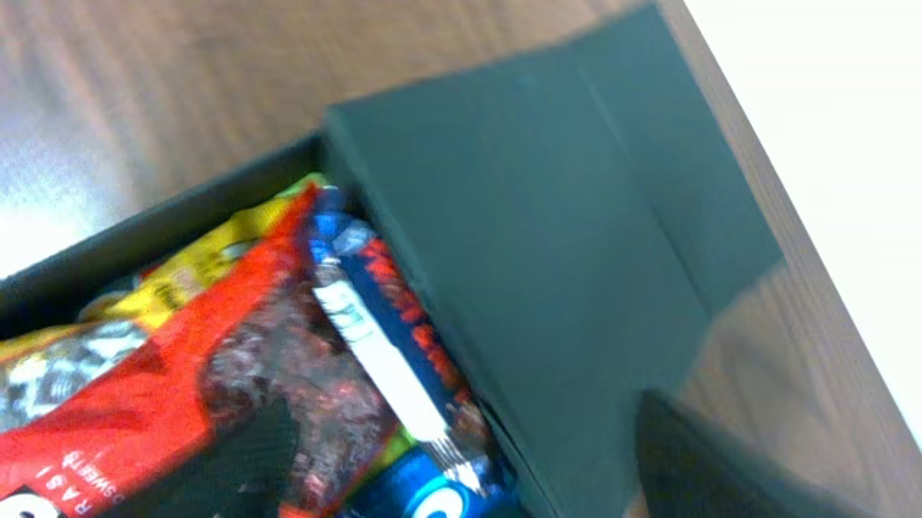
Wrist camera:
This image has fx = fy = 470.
the blue Oreo pack approach depth from the gripper tips (cm): 5.3
tip-to-box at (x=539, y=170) offset (cm): 3.8 right, then 1.7 up, then 14.4 forward
the blue Oreo pack offset left or right of the fingertips (cm): 2.5 left
